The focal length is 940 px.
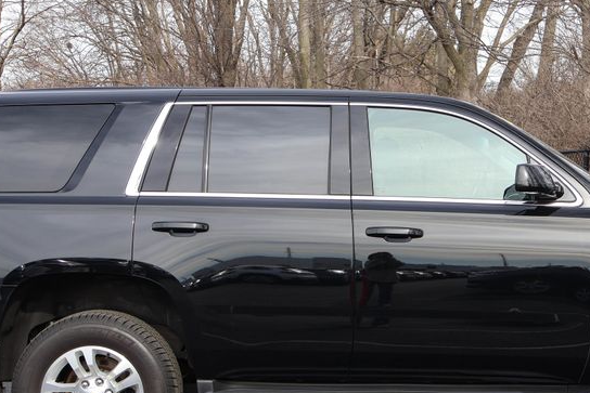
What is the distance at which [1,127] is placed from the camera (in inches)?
208

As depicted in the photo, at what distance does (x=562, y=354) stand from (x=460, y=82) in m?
12.5

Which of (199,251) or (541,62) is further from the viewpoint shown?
(541,62)

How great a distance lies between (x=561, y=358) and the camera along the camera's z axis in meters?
4.81

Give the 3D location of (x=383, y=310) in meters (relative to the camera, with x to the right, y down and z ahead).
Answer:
(0.46, 0.59, 4.82)

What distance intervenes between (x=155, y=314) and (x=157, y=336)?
179 millimetres

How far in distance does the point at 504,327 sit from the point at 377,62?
16.2 m

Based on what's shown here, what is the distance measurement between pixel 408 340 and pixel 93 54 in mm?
22512

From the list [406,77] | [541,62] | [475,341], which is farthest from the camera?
[406,77]

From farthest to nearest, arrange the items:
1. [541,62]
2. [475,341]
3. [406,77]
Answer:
[406,77], [541,62], [475,341]

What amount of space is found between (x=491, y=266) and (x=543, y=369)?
63cm

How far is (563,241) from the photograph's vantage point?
479 centimetres

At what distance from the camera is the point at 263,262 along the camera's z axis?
4879mm

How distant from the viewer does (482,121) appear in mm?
5087

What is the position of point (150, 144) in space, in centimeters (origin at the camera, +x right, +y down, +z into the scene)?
(-78, -28, 515)

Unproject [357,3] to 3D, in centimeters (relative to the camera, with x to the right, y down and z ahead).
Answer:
(132, -406, 1984)

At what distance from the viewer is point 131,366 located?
496 centimetres

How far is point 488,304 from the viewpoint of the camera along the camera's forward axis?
478 centimetres

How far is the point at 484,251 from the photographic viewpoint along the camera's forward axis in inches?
189

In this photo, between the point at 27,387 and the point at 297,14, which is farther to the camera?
the point at 297,14

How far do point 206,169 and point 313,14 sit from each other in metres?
16.4

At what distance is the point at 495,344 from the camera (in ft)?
15.8

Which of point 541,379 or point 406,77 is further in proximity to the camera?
point 406,77
